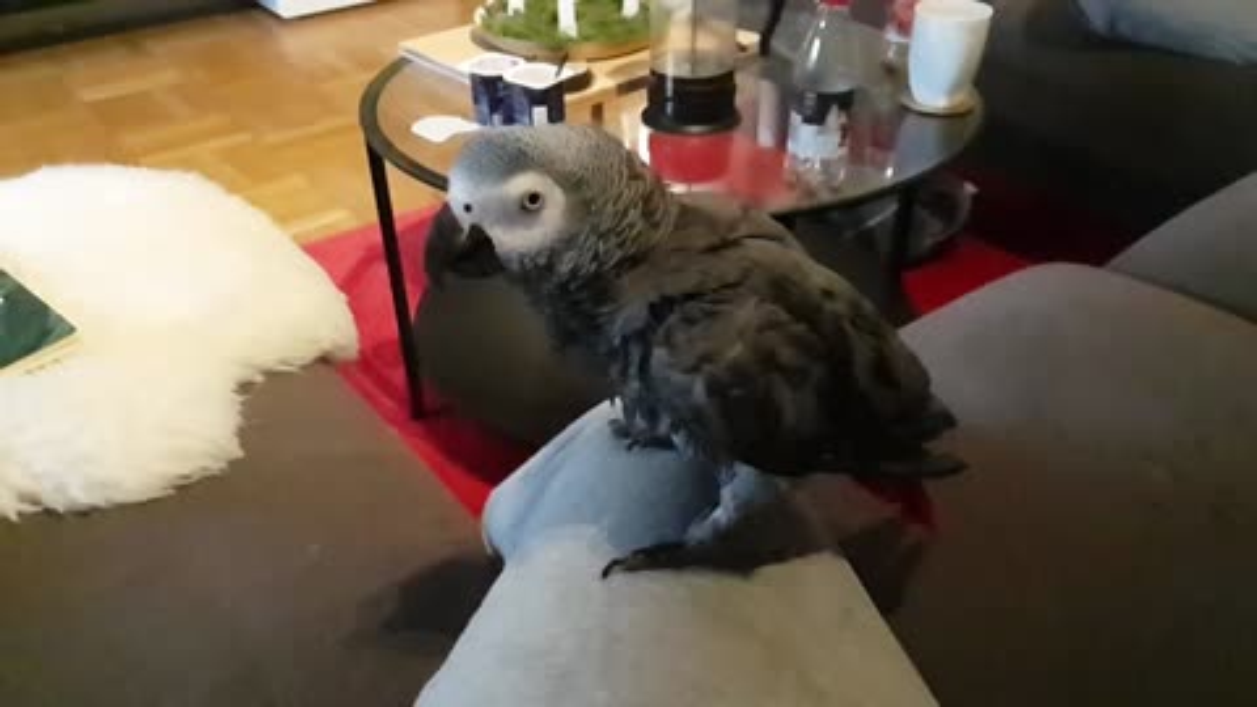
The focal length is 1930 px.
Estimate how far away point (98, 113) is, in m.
3.162
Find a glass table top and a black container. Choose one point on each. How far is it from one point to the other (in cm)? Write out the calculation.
Glass table top: at (710, 155), depth ≈ 214.3 cm
Black container: at (692, 103), depth ≈ 215.3 cm
Gap in the image plane ≈ 6.3 cm
Depth gap = 215.3 - 214.3 = 1.0 cm
Distance = sqrt(gap in the image plane^2 + depth gap^2) = sqrt(6.3^2 + 1.0^2) = 6.4 cm
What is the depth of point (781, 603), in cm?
141.0
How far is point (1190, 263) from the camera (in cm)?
188.9
